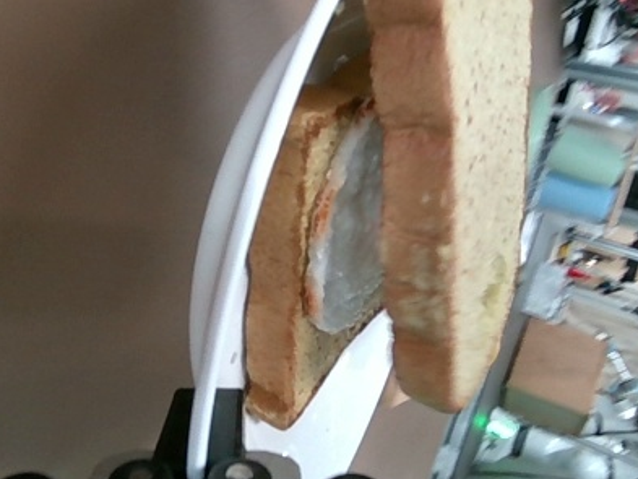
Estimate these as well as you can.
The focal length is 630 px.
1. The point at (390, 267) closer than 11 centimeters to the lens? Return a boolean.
false
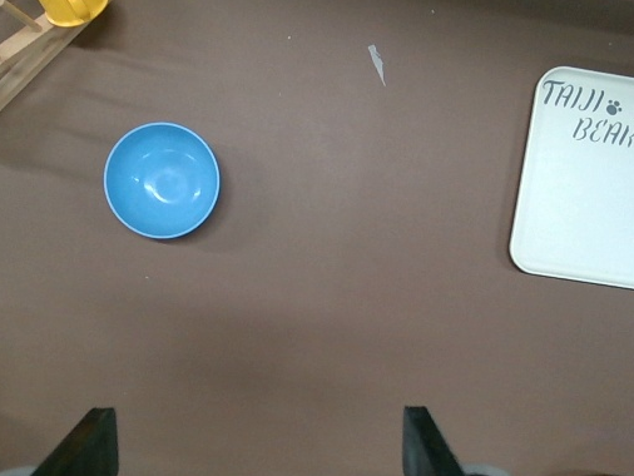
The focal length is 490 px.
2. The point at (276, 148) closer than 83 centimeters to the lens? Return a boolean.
true
